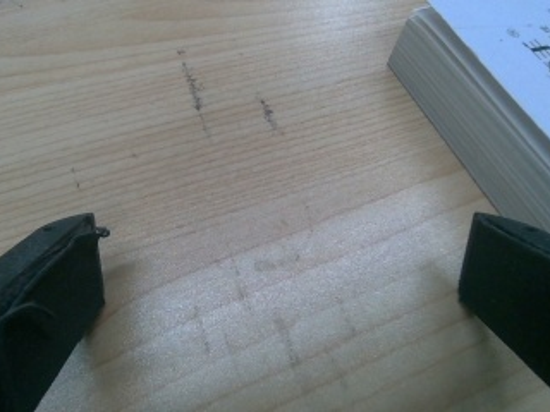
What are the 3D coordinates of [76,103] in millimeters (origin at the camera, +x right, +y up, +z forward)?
(-68, 35, 121)

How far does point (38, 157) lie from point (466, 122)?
0.429 ft

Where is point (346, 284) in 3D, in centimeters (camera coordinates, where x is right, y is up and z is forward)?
(1.9, -2.1, 10.1)

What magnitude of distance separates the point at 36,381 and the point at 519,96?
126 millimetres

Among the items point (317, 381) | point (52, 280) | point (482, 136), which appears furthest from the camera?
point (482, 136)

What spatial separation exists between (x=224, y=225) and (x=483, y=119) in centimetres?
7.8

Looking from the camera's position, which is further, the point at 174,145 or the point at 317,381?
the point at 174,145

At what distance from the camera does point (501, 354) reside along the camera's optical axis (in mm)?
96

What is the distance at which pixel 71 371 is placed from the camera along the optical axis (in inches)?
3.37

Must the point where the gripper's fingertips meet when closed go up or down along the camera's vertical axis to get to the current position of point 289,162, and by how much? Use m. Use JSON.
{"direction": "up", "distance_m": 0.021}

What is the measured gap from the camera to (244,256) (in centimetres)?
10.2

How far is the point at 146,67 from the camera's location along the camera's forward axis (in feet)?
0.428

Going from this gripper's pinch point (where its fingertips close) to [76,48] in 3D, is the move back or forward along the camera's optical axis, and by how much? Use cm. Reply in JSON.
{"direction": "forward", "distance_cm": 1.9}

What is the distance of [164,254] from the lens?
10.1 cm

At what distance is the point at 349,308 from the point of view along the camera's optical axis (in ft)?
0.322

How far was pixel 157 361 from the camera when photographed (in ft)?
0.290

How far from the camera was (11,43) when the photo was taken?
13.2 centimetres

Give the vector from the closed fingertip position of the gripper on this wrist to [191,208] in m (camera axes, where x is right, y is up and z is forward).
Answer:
(-0.023, 0.007, -0.006)

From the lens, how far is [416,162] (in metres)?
0.120

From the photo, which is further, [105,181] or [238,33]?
[238,33]

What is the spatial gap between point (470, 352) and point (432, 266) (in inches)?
0.88

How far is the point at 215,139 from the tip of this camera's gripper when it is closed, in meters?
0.034

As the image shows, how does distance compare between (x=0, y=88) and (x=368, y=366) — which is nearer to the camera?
(x=368, y=366)

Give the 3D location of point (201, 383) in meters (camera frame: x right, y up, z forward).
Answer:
(-0.017, -0.042, 0.087)

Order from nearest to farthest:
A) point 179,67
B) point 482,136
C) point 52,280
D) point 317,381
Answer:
1. point 52,280
2. point 317,381
3. point 482,136
4. point 179,67

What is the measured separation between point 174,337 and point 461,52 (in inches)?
4.33
